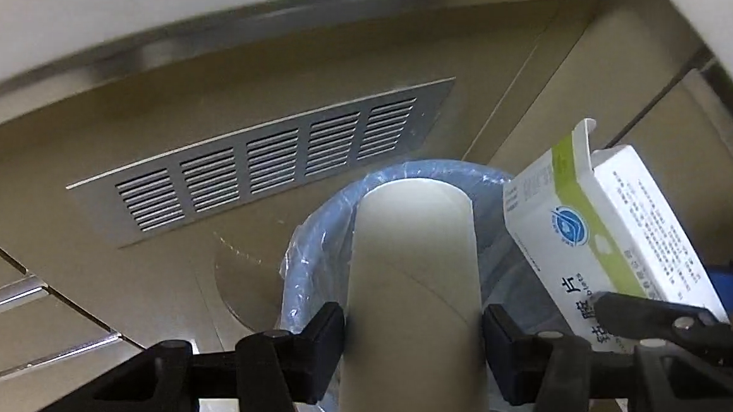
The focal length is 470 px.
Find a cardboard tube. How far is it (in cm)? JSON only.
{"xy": [411, 376], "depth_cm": 12.4}
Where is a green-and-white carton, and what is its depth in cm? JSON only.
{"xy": [590, 219], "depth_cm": 17.2}
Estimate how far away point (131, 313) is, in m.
0.35
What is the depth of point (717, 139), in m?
0.23
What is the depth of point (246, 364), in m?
0.09
